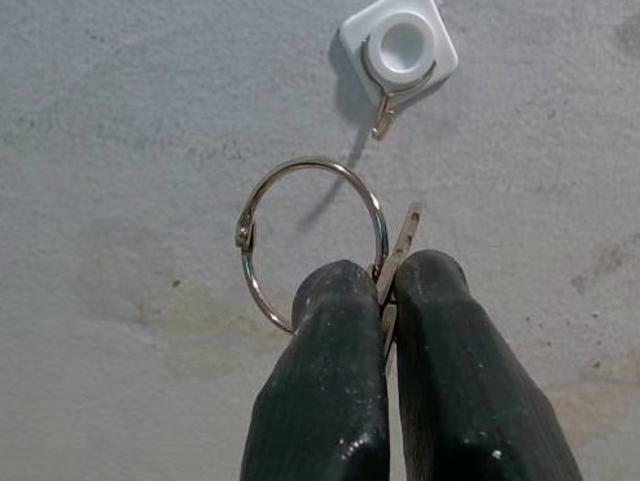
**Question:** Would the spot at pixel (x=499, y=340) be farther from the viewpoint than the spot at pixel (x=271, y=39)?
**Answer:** No

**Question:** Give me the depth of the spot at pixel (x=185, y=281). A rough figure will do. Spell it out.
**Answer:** Two hundred fifty-four millimetres

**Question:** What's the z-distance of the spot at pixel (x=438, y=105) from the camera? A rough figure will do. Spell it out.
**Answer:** Two hundred twenty-three millimetres

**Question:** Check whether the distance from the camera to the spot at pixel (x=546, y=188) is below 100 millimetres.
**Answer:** No

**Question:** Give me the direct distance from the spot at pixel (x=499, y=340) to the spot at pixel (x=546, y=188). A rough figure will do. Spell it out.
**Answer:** One hundred eighty-nine millimetres

